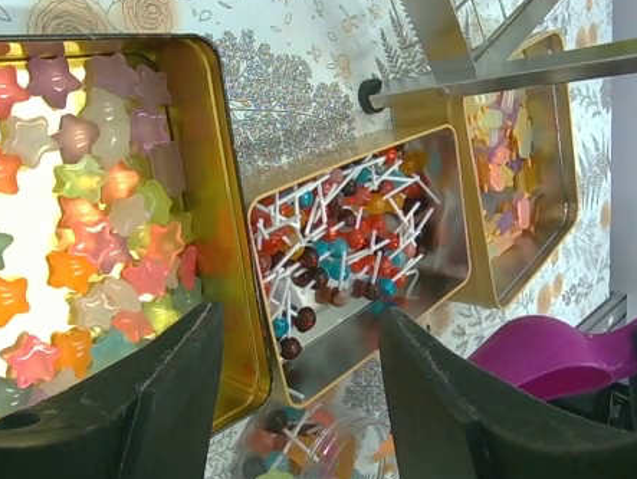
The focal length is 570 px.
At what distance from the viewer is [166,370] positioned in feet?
0.32

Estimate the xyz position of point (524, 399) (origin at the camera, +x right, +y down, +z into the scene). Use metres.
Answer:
(0.032, 0.025, 0.087)

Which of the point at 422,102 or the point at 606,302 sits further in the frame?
the point at 606,302

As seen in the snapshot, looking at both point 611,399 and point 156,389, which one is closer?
point 156,389

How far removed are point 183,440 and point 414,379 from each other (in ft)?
0.14

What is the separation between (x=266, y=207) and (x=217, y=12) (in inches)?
4.16

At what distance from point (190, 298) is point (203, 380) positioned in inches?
6.58

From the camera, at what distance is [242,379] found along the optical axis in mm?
284

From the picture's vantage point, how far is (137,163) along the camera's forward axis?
0.26m

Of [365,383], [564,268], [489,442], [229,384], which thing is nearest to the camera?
[489,442]

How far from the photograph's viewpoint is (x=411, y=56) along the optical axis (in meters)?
0.42

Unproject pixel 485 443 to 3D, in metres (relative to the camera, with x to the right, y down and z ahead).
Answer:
(0.019, 0.023, 0.065)

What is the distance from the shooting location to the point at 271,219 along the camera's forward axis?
0.31 meters

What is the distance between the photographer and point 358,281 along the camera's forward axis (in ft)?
1.24

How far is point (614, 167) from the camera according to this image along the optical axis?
32.04 inches

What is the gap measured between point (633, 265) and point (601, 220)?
0.12m

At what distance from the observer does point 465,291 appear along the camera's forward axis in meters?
0.44

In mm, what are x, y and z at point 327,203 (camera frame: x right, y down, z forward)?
(5, -21, 340)

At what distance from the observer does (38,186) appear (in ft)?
0.75

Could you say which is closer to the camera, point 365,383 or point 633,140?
point 365,383

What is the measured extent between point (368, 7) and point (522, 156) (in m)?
0.23

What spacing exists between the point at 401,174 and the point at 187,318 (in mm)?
290

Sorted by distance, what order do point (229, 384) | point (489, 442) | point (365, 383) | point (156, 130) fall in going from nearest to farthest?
1. point (489, 442)
2. point (156, 130)
3. point (229, 384)
4. point (365, 383)
